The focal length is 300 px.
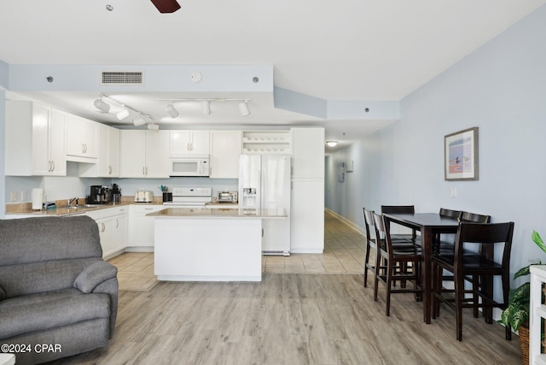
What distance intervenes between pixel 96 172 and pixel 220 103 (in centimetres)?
245

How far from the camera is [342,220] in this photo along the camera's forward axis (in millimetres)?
9164

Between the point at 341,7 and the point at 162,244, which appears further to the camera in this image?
the point at 162,244

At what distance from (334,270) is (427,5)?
126 inches

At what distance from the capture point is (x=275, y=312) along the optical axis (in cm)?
281

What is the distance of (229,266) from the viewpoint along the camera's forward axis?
3.61 metres

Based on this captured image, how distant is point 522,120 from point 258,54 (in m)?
2.47

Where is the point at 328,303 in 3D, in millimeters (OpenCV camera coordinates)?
(561, 1226, 3043)

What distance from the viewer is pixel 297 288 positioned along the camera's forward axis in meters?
3.45

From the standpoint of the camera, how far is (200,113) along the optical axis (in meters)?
4.62

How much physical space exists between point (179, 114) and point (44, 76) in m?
1.73

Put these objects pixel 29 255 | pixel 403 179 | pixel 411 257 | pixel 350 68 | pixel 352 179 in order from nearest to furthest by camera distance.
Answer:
pixel 29 255
pixel 411 257
pixel 350 68
pixel 403 179
pixel 352 179

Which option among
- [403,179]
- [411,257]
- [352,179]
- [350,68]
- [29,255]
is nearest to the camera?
[29,255]

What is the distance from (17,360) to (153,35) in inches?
106

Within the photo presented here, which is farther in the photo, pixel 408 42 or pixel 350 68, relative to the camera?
pixel 350 68

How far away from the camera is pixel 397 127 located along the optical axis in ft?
16.2

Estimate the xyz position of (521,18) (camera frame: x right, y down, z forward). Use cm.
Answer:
(202, -133, 243)

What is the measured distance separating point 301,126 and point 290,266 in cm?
241

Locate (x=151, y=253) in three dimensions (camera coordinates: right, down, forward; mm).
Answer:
(-2087, 1215, 5125)

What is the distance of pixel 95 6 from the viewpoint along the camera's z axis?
238 centimetres

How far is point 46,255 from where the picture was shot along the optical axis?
7.84 ft

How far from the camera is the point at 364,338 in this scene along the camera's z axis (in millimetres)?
2373

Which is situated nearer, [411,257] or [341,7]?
[341,7]
